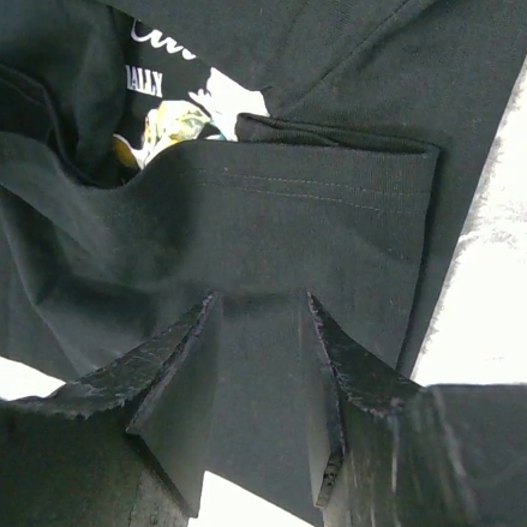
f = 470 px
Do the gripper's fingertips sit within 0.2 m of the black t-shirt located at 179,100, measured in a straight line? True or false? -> true
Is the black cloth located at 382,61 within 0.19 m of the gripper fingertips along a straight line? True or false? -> true
